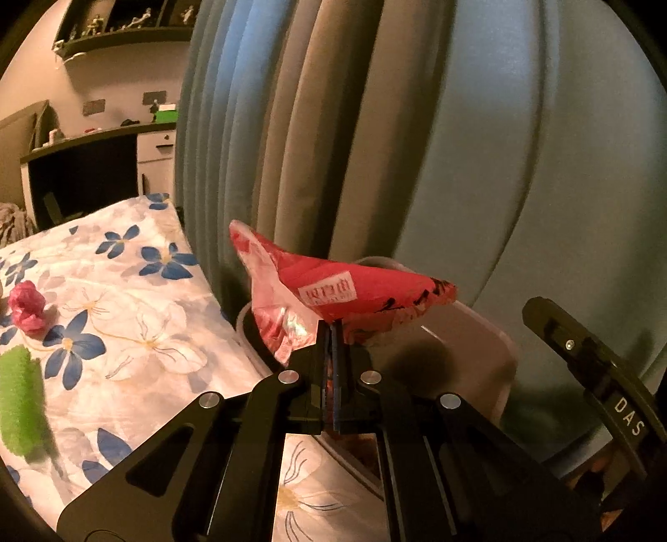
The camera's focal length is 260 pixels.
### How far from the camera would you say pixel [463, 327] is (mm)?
around 283mm

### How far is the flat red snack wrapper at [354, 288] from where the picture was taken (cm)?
around 10.4cm

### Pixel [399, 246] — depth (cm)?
around 34.7cm

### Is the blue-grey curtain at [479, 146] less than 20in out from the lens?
yes

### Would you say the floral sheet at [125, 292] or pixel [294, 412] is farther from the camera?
the floral sheet at [125, 292]

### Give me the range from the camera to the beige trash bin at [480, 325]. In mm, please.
around 265mm

